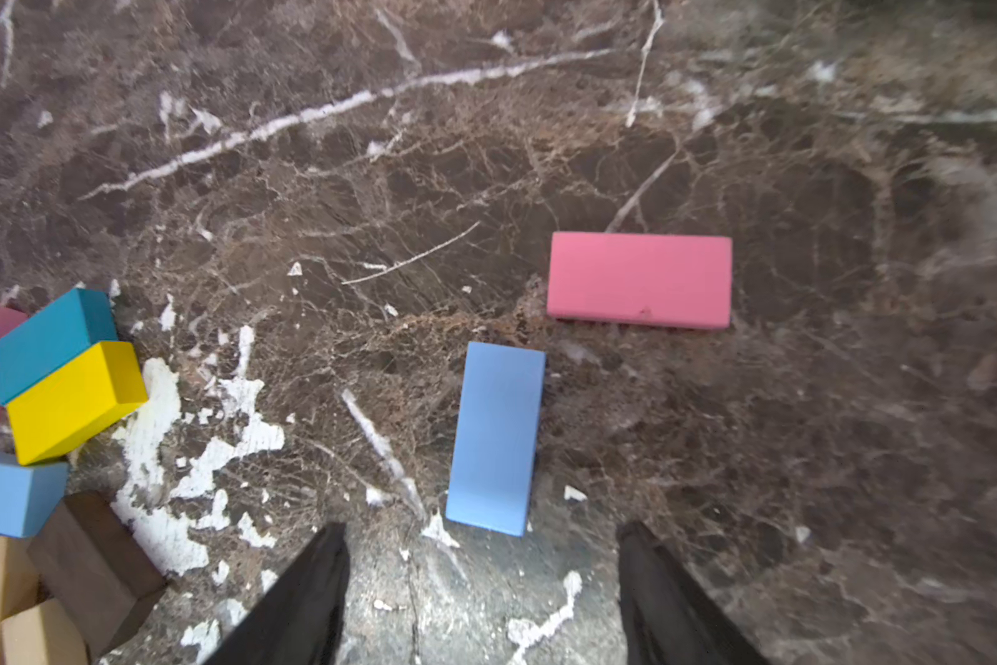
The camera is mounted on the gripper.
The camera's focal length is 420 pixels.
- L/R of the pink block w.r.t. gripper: right
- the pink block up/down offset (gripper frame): up: 3.0 centimeters
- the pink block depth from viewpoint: 14.7 centimeters
